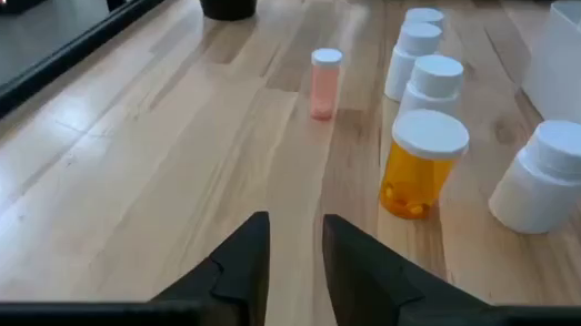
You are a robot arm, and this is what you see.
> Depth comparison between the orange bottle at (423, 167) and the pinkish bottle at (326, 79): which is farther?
pinkish bottle
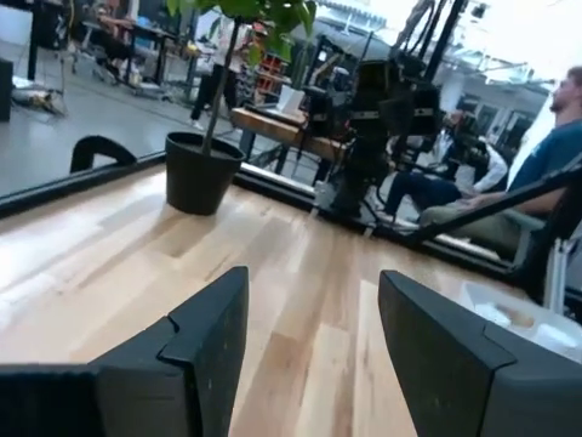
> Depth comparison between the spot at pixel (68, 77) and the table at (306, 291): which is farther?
spot at pixel (68, 77)
